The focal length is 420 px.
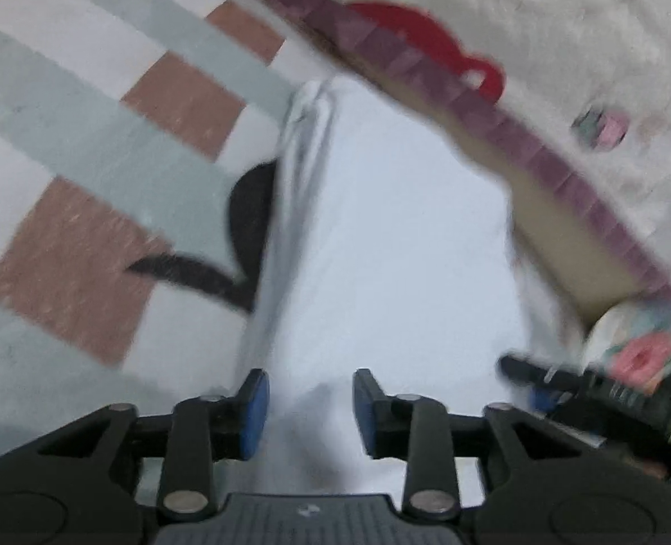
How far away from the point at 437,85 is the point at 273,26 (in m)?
0.191

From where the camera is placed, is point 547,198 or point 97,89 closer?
point 97,89

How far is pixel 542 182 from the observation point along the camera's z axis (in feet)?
1.615

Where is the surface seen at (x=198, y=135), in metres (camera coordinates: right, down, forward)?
(-0.080, -0.081, 0.229)

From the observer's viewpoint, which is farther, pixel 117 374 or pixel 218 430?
pixel 117 374

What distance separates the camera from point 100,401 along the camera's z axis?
0.138 m

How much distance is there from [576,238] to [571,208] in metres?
0.077

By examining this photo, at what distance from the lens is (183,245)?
0.638 ft

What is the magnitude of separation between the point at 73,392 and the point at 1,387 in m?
0.029

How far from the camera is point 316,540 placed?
0.171ft

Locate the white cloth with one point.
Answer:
[392,250]

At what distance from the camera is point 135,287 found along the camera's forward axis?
168 millimetres

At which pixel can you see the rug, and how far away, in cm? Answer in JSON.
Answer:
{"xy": [21, 160], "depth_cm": 14.5}

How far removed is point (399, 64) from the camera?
16.34 inches

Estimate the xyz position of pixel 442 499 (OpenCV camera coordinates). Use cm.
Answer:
(1.9, 3.8, 6.1)

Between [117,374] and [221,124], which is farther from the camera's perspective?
[221,124]

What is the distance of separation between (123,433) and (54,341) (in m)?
0.082

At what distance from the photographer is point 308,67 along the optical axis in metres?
0.357

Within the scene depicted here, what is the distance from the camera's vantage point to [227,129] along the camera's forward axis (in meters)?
0.249
